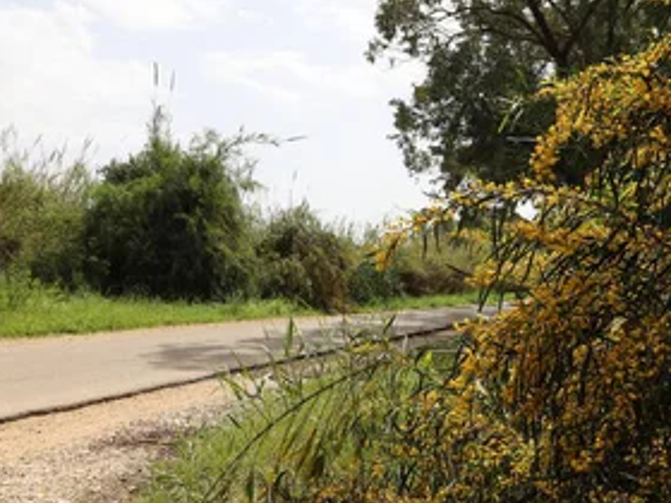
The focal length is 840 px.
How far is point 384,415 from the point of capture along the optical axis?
3.19m

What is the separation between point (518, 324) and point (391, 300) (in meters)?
17.8

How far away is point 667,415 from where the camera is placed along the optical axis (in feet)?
6.14

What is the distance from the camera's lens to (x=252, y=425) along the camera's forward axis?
194 inches

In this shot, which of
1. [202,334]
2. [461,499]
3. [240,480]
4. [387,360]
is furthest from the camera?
[202,334]

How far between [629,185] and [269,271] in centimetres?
1620

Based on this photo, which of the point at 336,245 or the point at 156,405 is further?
the point at 336,245

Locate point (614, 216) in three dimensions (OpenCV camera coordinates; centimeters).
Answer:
(68, -8, 199)

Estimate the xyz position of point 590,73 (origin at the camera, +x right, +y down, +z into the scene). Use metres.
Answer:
(0.65, -0.45, 2.09)

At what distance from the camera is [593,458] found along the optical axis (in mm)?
1919

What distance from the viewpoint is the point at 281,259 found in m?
18.6

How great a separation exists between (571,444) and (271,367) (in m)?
2.84

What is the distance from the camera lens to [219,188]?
16.8 m

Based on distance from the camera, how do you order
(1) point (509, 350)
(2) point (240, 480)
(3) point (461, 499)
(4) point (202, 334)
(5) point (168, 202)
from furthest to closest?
(5) point (168, 202), (4) point (202, 334), (2) point (240, 480), (3) point (461, 499), (1) point (509, 350)

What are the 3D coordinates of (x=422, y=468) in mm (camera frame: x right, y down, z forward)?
(297, 731, 2809)

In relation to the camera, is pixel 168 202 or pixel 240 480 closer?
pixel 240 480

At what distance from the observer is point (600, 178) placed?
2.09m

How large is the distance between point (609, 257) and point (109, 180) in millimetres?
16369

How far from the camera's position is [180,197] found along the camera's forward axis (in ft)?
54.4

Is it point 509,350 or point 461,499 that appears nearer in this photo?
point 509,350

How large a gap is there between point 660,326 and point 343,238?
17841 mm

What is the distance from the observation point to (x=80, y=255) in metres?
16.0

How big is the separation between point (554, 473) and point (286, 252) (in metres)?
17.1
